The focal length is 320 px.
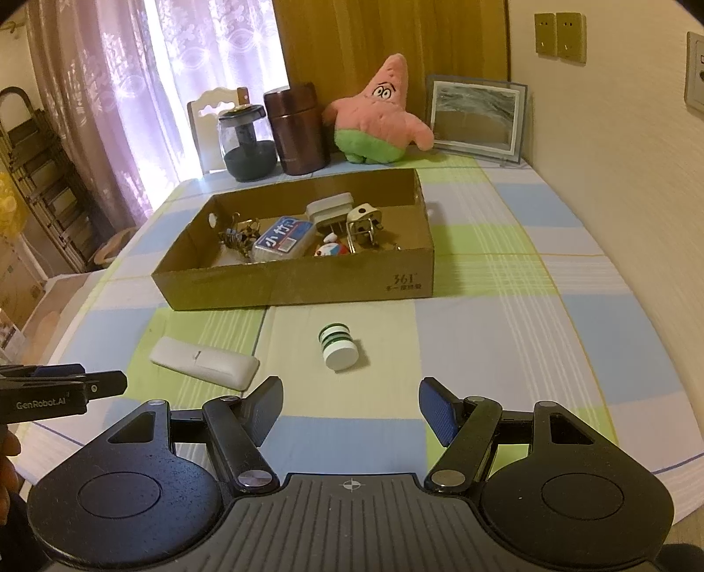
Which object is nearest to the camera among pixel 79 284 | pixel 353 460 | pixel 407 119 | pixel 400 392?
pixel 353 460

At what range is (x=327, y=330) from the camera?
1.008 ft

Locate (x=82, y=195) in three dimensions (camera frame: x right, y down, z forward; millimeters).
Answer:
(-1900, -775, 1659)

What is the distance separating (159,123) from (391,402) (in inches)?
73.84

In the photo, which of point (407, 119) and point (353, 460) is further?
point (407, 119)

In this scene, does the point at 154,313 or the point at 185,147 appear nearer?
the point at 154,313

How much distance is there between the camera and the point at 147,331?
1.264ft

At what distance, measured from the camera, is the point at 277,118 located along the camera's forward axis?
591 millimetres

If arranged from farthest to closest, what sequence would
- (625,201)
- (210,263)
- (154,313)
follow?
1. (210,263)
2. (154,313)
3. (625,201)

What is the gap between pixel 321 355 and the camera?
324 mm

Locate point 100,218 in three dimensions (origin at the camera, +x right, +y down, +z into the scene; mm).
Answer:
(-1813, -628, 1810)

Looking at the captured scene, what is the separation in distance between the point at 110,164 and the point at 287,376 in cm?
211.0

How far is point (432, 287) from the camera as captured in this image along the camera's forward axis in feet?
1.14

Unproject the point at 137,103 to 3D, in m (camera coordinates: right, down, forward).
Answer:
(-1.174, -1.109, 1.270)

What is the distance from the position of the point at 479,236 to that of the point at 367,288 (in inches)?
7.55

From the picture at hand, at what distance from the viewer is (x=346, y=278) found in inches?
13.52

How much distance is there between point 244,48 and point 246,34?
7.6cm

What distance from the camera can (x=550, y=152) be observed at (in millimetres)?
487

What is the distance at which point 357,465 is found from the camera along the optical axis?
0.24 metres

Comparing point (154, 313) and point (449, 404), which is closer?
point (449, 404)

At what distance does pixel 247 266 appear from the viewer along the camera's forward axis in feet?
1.11

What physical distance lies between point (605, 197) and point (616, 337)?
219mm

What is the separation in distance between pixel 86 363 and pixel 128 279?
0.596 feet
